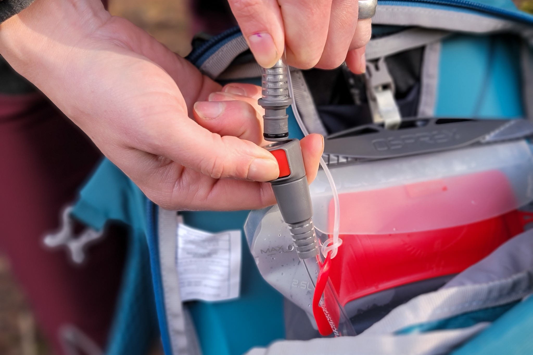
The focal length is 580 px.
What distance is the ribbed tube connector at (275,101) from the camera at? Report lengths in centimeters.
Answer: 27.1 centimeters
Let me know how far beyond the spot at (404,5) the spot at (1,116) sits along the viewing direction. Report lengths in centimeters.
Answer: 8.6 centimeters
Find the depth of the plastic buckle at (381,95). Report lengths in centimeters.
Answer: 37.5 centimeters
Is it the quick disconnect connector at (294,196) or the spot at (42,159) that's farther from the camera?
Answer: The spot at (42,159)
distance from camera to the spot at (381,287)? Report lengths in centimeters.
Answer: 33.9 centimeters
